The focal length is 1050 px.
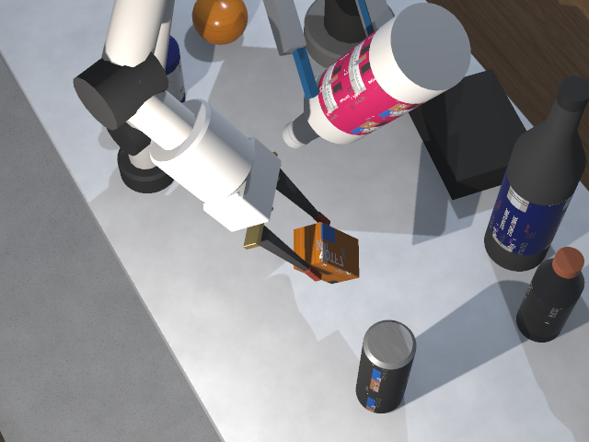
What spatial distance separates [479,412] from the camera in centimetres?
113.9

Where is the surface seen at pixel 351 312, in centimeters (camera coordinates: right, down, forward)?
(6.5, 10.5, 119.8)

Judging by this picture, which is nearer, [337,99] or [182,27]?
[337,99]

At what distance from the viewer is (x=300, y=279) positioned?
1.219 m

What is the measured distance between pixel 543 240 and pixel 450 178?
147 millimetres

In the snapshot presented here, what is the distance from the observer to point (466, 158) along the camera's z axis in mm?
1253

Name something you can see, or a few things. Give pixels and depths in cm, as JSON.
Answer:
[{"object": "can", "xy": [385, 366], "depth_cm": 102.4}, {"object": "bottle", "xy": [539, 182], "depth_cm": 106.5}, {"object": "box", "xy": [469, 133], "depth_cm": 127.1}]

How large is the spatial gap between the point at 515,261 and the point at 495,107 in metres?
0.206

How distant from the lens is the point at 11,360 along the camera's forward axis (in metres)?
1.909

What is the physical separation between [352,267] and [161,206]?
0.305 metres

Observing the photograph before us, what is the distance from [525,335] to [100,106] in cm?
57.2

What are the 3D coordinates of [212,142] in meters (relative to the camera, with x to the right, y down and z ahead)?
(-0.071, -0.068, 0.907)

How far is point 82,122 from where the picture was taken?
132.9 centimetres

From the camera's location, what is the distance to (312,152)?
4.293 feet

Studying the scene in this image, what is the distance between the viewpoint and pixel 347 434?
44.33 inches

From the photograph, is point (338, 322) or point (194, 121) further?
point (338, 322)

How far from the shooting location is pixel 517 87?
1797mm

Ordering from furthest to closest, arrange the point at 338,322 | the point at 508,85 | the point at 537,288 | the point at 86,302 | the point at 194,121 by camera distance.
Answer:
the point at 86,302
the point at 508,85
the point at 338,322
the point at 537,288
the point at 194,121
